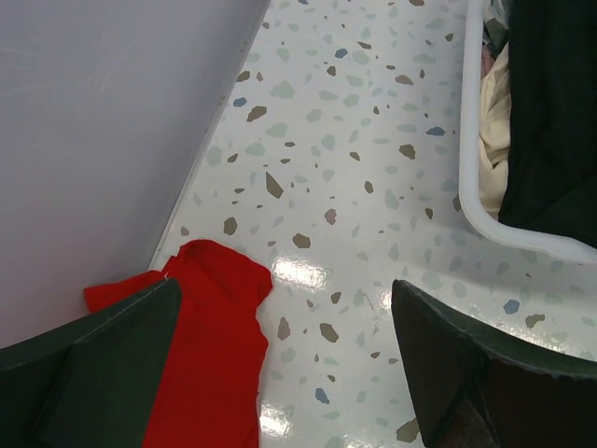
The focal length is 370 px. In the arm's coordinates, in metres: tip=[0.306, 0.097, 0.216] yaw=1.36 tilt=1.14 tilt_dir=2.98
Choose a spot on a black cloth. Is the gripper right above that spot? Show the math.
Black cloth: pixel (550, 196)
Going straight down, the gripper lands at: (313, 316)
Error right in the image ~ 0.174 m
Error up in the image ~ 0.075 m
Image right, in the arm's axes = (cos(yaw), sin(yaw)) = (cos(1.36), sin(1.36)) = (0.209, 0.978)
Image up, in the arm's axes = (-sin(yaw), cos(yaw)) = (-0.978, 0.209)
Move = error right * image right + error up * image up = 0.174 * (0.209, 0.978) + 0.075 * (-0.978, 0.209) = (-0.037, 0.186) m
New position = tip + move = (0.306, 0.097) + (-0.037, 0.186) = (0.269, 0.283) m
Distance to move = sqrt((-0.037)**2 + 0.186**2) = 0.190 m
Lined up (within 0.02 m)? 0.190 >= 0.02, so no
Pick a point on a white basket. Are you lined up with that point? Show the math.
White basket: pixel (562, 247)
Going straight down, the gripper lands at: (313, 316)
Error right in the image ~ 0.176 m
Error up in the image ~ 0.038 m
Image right, in the arm's axes = (cos(yaw), sin(yaw)) = (cos(1.36), sin(1.36)) = (0.209, 0.978)
Image up, in the arm's axes = (-sin(yaw), cos(yaw)) = (-0.978, 0.209)
Move = error right * image right + error up * image up = 0.176 * (0.209, 0.978) + 0.038 * (-0.978, 0.209) = (0.000, 0.180) m
New position = tip + move = (0.306, 0.097) + (0.000, 0.180) = (0.306, 0.277) m
Distance to move = sqrt(0.000**2 + 0.180**2) = 0.180 m
Lined up (within 0.02 m)? 0.180 >= 0.02, so no
